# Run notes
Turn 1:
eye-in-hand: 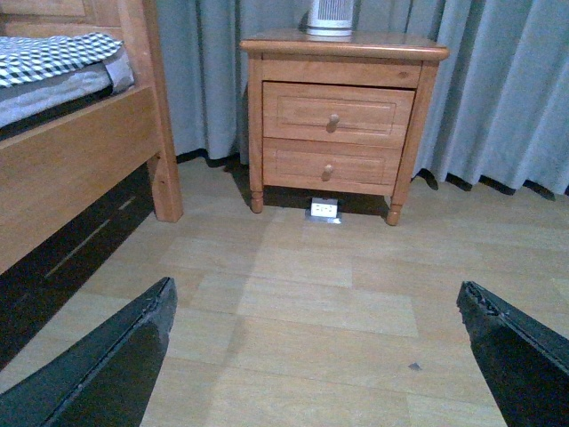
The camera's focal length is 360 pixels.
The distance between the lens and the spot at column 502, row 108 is 110.2cm.
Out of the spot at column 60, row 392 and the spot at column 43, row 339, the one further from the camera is the spot at column 43, row 339.
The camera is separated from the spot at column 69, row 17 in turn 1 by 76.2cm.
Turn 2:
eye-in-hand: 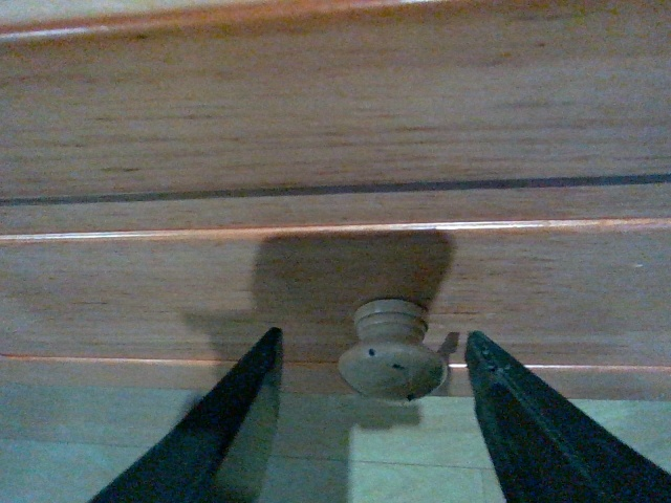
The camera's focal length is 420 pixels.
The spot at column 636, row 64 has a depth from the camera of 5.4cm.
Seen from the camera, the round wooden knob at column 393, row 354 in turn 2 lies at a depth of 9.0cm.
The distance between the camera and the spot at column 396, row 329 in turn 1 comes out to 72.6cm.
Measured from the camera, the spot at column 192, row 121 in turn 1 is 127.8cm away.
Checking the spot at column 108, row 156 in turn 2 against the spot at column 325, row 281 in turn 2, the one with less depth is the spot at column 108, row 156 in turn 2.
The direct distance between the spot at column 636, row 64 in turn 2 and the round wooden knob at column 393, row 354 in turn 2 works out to 6.4cm.
